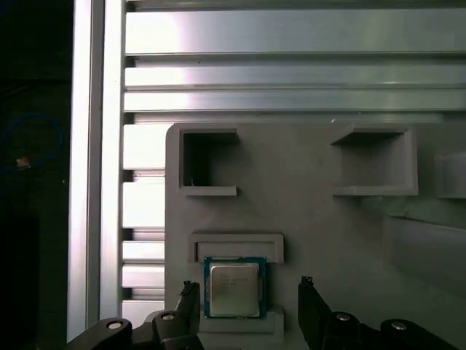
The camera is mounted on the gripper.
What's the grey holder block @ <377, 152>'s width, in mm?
47 millimeters
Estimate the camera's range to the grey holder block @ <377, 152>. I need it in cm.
17.7 centimeters
